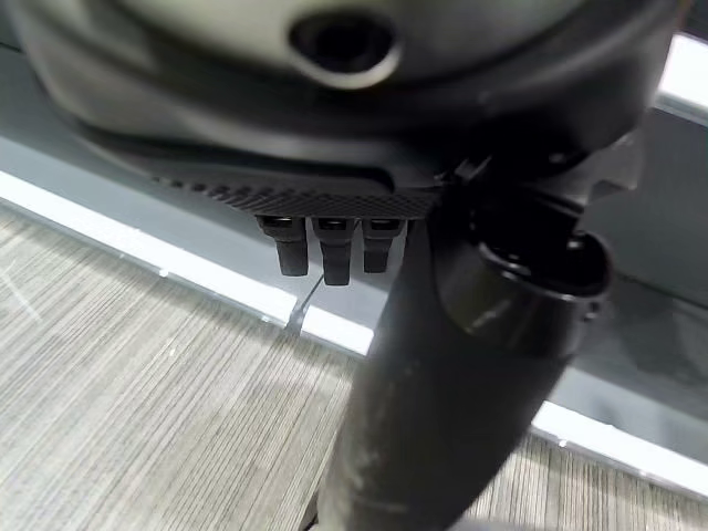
**Question:** Could you check which is nearer to the camera, pixel x=597, y=413 or pixel x=586, y=42?
**Answer:** Pixel x=586, y=42 sits closer.

**Question:** In terms of depth, which comes first from the camera: pixel x=277, y=462 or pixel x=604, y=165?
**Answer:** That would be pixel x=604, y=165.

**Question:** How far does the camera sit from pixel x=520, y=481 in metres? A rough figure will do.
**Answer:** Around 0.50 metres.

